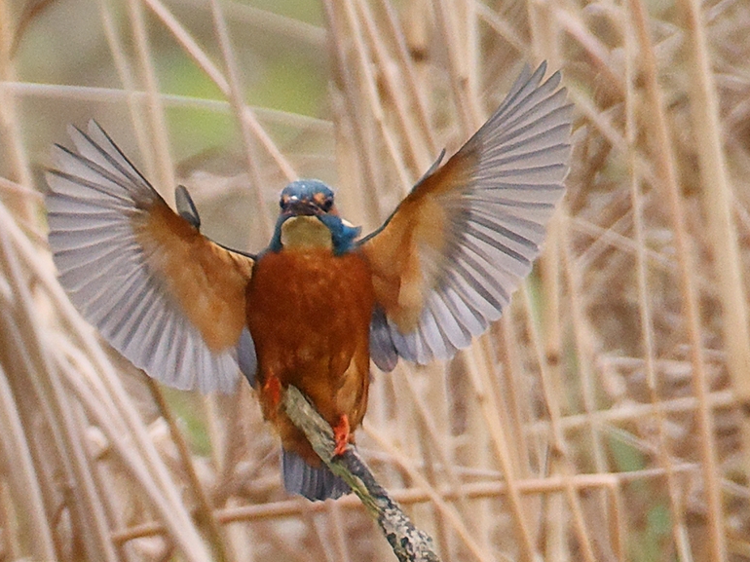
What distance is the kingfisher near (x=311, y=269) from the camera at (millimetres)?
557 mm.

